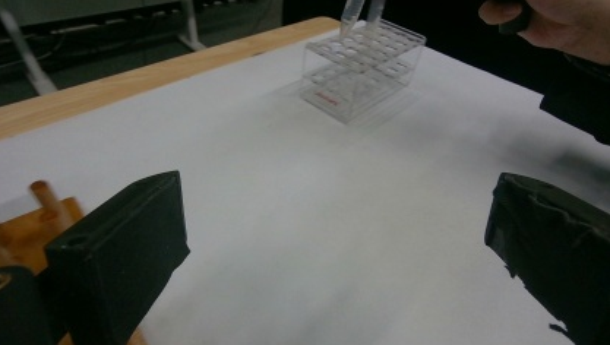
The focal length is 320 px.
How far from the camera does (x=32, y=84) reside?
1.380 m

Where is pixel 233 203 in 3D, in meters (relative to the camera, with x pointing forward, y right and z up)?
(0.288, -0.065, -0.028)

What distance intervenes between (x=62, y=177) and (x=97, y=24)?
1991 mm

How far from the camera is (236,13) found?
2219 mm

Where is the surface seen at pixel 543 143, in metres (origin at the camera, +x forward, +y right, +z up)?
(0.404, 0.306, 0.037)

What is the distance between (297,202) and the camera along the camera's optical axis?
29.7 centimetres

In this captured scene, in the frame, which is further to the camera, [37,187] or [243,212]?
[243,212]

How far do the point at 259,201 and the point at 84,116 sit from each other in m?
0.229

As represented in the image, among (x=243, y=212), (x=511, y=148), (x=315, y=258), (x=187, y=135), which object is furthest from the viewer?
(x=511, y=148)

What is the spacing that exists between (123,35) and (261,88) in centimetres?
180.6

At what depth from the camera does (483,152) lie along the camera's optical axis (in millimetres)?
380

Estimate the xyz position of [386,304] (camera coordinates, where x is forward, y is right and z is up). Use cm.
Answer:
(23.6, 6.1, -9.9)

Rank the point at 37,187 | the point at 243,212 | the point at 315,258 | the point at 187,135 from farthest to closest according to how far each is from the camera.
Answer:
the point at 187,135
the point at 243,212
the point at 315,258
the point at 37,187

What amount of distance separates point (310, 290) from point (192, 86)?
1.005ft

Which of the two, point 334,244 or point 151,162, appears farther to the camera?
point 151,162

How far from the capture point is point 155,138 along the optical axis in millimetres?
338

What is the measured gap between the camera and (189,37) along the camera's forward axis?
1.745 metres

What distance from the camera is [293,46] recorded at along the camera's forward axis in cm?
53.5

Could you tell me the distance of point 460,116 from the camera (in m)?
0.432

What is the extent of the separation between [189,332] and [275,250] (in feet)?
0.276

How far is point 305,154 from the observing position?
34.5 centimetres

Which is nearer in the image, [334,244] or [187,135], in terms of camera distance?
[334,244]

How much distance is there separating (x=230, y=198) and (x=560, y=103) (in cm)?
37.0
